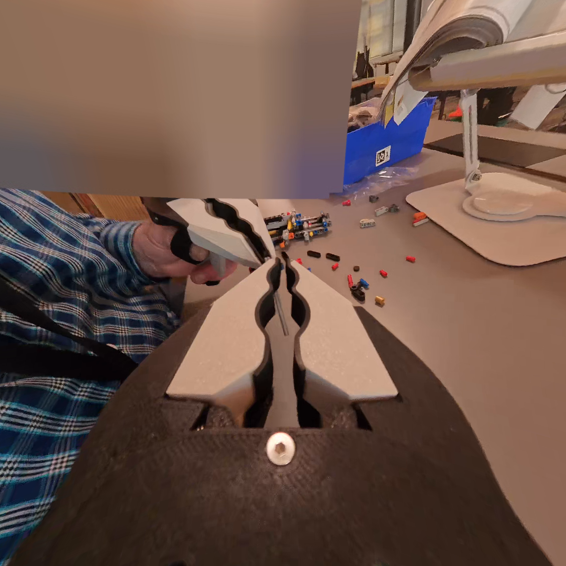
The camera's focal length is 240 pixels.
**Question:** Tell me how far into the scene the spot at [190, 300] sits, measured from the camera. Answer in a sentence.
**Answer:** The camera is 34.2 centimeters from the spot at [190, 300].

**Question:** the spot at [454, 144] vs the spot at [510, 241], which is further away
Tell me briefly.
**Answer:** The spot at [454, 144], by depth.

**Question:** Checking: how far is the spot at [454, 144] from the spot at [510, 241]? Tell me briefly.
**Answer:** About 40.4 centimeters apart.

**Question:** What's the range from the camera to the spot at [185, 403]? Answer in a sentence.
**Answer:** It's 6.1 centimeters away.

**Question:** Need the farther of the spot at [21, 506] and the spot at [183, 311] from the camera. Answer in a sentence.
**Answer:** The spot at [183, 311] sits farther back.

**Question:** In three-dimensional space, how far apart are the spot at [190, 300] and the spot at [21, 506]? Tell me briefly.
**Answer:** Roughly 24.3 centimeters in a straight line.

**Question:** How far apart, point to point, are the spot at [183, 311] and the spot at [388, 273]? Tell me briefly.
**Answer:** About 27.3 centimeters apart.

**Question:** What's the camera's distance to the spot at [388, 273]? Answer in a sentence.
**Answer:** It's roughly 29.2 centimeters from the lens.

